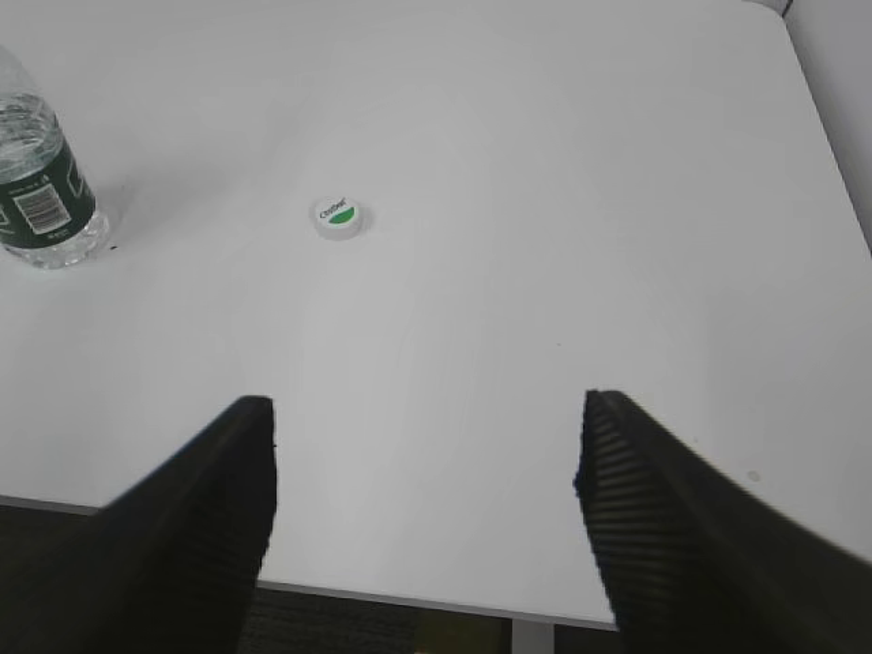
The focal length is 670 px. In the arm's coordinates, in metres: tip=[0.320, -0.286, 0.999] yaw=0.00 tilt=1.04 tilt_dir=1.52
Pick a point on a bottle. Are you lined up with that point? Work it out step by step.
Bottle: pixel (41, 179)
Where the gripper would land if lowered vertically: (376, 642)
Error right in the picture ≈ -0.190 m
Error up in the picture ≈ 0.216 m
Picture right, in the arm's axes = (cos(yaw), sin(yaw)) = (cos(0.00), sin(0.00)) = (1.000, 0.000)
Picture up, in the arm's axes = (-sin(yaw), cos(yaw)) = (0.000, 1.000)
Move = error right × picture right + error up × picture up = -0.190 × (1.000, 0.000) + 0.216 × (0.000, 1.000) = (-0.190, 0.216) m
Target = tip + move = (0.320, -0.286) + (-0.190, 0.216) = (0.130, -0.070) m
Distance to move = √((-0.190)² + 0.216²) = 0.288 m
Lined up (within 0.02 m)? 0.288 ≥ 0.02, so no
